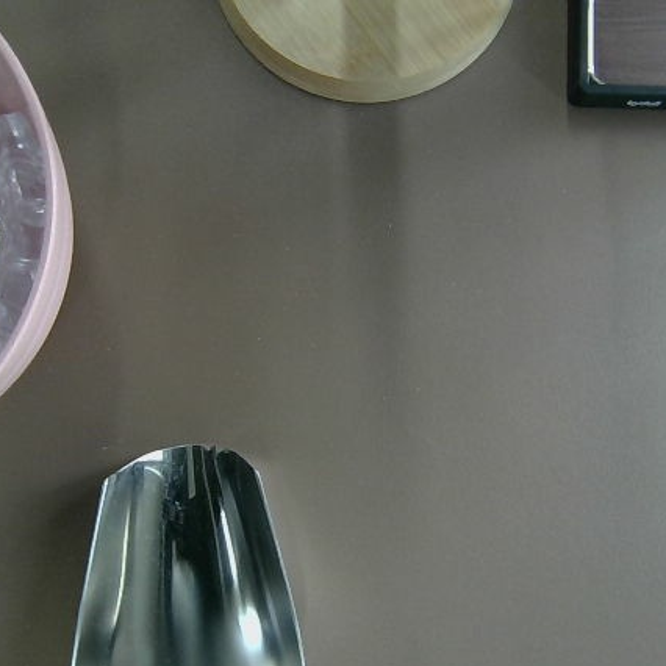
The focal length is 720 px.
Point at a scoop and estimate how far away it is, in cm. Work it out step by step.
Location: (188, 663)
Edge pixels: (82, 597), (290, 597)
Span in the image = 290 - 82 = 208 px
Actual span ≈ 8.8 cm
Distance from the camera = focal length * actual span / span in the image = 720 * 8.8 / 208 = 30.5 cm
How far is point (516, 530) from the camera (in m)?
0.34
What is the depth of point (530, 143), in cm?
35.1
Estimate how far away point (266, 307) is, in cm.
34.6
